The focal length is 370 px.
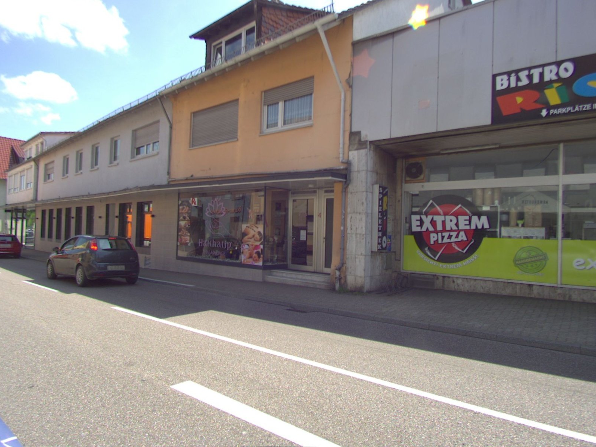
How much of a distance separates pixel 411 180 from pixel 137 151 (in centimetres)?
1251

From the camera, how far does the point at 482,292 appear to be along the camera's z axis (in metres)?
8.93

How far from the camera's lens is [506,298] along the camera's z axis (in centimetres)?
848

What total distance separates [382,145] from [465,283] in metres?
3.76

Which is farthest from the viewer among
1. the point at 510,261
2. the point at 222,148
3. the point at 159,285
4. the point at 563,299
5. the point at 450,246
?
the point at 222,148

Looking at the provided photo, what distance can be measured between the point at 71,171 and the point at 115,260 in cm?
1537

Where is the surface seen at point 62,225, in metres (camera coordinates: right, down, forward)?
(-14.84, 0.15, 22.51)

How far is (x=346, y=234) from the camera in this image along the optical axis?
9347 millimetres

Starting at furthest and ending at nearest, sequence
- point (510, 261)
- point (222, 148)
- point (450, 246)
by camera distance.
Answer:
point (222, 148), point (450, 246), point (510, 261)

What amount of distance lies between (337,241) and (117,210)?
12.1m

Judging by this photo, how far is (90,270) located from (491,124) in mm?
10049

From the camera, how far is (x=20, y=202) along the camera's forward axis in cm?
2965

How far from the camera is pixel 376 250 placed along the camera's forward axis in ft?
30.0

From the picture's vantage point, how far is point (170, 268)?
13647mm

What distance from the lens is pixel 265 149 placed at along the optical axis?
1108 centimetres

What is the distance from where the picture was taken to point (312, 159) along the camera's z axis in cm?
1006

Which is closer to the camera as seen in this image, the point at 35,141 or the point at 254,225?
the point at 254,225

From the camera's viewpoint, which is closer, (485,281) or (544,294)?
(544,294)

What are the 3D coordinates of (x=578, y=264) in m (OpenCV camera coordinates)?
(5.65, 0.80, 7.91)

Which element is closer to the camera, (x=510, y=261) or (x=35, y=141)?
(x=510, y=261)

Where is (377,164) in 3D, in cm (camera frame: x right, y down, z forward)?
(197, -142, 938)

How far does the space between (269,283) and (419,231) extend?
14.2 ft

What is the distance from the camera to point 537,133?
312 inches
